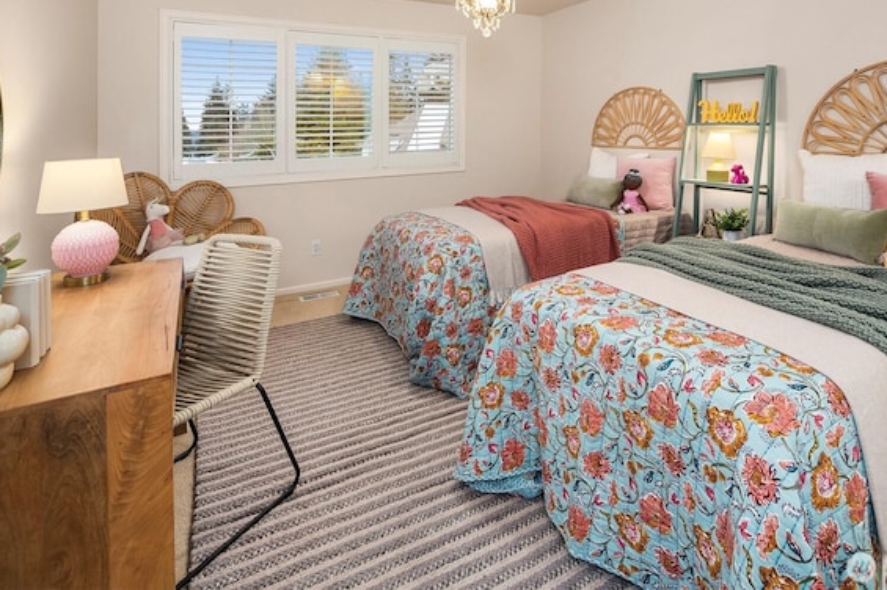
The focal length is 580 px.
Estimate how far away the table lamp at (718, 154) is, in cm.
394.1
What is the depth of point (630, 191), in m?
4.312
